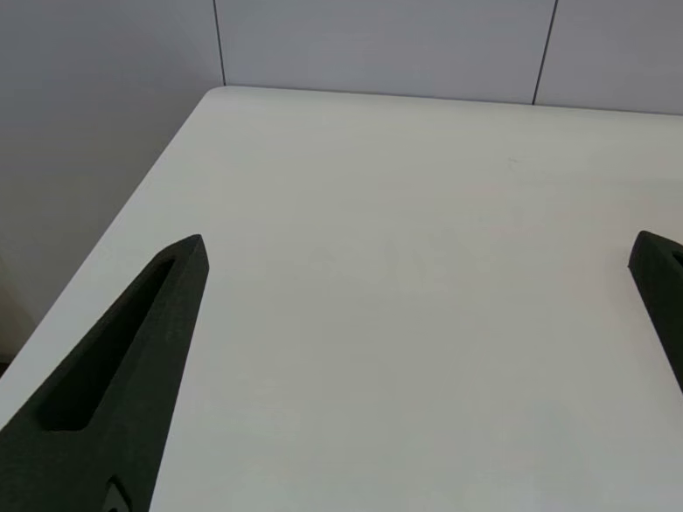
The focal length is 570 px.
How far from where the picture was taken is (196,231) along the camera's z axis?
0.478 m

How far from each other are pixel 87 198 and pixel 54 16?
0.266 metres

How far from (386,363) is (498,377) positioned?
7.6 centimetres

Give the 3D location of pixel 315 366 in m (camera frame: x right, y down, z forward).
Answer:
(-0.016, 0.073, 0.371)

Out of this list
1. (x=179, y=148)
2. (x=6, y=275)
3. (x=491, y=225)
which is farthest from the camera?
(x=6, y=275)

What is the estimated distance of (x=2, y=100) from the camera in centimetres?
77.9

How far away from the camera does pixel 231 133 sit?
61.2 cm

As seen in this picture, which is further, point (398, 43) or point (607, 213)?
point (398, 43)

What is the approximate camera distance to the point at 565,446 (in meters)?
0.326

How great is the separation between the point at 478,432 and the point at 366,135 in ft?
1.238

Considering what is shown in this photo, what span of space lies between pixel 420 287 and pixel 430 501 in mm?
174

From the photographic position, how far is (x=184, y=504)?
29.7cm

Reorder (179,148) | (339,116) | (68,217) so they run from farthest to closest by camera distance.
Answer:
1. (68,217)
2. (339,116)
3. (179,148)

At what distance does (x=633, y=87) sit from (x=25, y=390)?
0.700m

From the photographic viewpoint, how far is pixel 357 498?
30.1 cm

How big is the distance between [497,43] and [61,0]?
0.505 metres

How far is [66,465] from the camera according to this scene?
7.0 centimetres

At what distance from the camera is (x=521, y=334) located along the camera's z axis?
398 millimetres

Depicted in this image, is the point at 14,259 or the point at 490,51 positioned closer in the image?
the point at 490,51

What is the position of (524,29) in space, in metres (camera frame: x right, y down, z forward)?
(0.211, -0.261, 0.640)

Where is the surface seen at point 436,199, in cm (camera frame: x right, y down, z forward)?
(9.0, -5.3, 52.6)

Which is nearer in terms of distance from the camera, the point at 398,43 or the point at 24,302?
the point at 398,43

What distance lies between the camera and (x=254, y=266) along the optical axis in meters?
0.447
